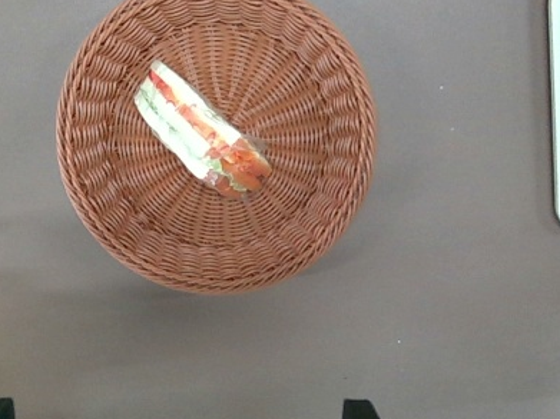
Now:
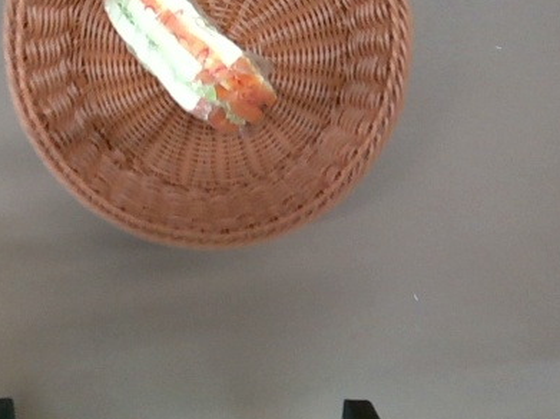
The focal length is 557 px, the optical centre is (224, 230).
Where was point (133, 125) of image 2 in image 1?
[155, 193]
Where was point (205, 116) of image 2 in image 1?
[212, 183]
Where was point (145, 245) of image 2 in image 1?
[163, 294]
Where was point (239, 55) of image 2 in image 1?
[239, 136]
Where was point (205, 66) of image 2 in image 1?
[213, 145]
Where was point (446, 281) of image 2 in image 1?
[424, 326]
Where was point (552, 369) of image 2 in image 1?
[527, 409]
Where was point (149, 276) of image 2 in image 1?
[166, 322]
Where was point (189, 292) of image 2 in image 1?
[200, 336]
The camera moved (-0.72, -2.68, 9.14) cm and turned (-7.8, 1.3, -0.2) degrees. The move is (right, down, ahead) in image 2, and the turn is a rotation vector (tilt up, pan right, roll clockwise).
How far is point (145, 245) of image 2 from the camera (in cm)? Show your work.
Same point in image 1: (163, 294)
Lens distortion: small
Corrected for the turn = (163, 294) rotated by (7.8, -1.3, 0.2) degrees = (150, 218)
Parallax in y = 218 - 245 = -27 px
Pixels from centre = 218 - 230 = -12 px
Depth = (focal length * move down - pixels from centre * move ahead) / parallax = (557 * (-2.68) - (-12) * 9.14) / (-27) = (-1492.76 - (-109.68)) / (-27) = -1383.08 / (-27) = 51.2 cm
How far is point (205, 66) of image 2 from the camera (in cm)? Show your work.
Same point in image 1: (213, 145)
Lens distortion: small
Corrected for the turn = (213, 145) rotated by (7.8, -1.3, 0.2) degrees = (200, 65)
Parallax in x = 200 - 205 = -5 px, too small to triangulate
Depth: about 34.0 cm
